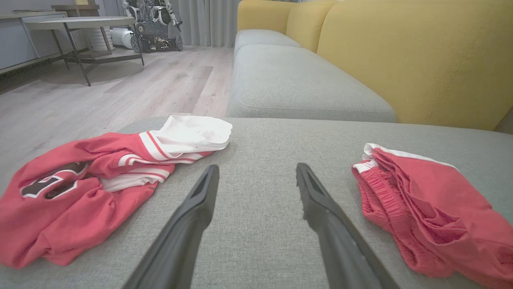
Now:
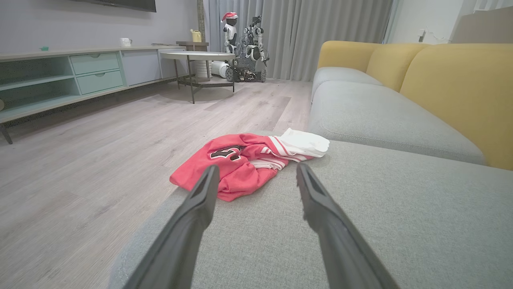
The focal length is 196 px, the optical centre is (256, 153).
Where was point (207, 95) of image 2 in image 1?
[108, 72]
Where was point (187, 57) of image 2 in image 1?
[65, 25]
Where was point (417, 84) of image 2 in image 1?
[330, 43]
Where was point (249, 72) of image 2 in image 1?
[161, 39]
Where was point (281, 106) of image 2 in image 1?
[202, 78]
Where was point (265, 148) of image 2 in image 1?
[125, 158]
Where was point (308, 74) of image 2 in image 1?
[230, 39]
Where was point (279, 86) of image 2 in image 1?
[199, 54]
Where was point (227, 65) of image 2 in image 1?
[130, 32]
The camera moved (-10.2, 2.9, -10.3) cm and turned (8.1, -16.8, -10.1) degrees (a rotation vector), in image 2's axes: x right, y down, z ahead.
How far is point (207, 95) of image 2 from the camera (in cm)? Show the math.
Match in image 1: (108, 72)
Lens distortion: too large to triangulate
Depth ≈ 235.5 cm
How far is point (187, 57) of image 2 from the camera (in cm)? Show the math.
Match in image 1: (65, 25)
Lens distortion: too large to triangulate
Depth ≈ 184.7 cm
